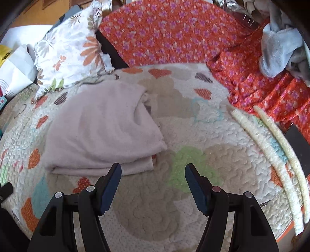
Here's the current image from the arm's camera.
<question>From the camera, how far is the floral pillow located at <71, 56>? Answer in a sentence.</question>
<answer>The floral pillow located at <71, 56> has a depth from the camera of 33.0 centimeters.</answer>
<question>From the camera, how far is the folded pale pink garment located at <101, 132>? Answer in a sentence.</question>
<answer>The folded pale pink garment located at <101, 132> has a depth from the camera of 17.5 centimeters.</answer>
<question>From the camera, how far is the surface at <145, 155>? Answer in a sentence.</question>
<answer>The surface at <145, 155> has a depth from the camera of 16.2 centimeters.</answer>
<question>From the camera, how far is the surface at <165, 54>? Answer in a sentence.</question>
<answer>The surface at <165, 54> has a depth from the camera of 46.9 centimeters.</answer>
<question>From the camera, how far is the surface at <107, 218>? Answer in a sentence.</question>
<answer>The surface at <107, 218> has a depth from the camera of 12.3 centimeters.</answer>
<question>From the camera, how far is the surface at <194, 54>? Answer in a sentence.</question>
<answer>The surface at <194, 54> has a depth from the camera of 47.3 centimeters.</answer>
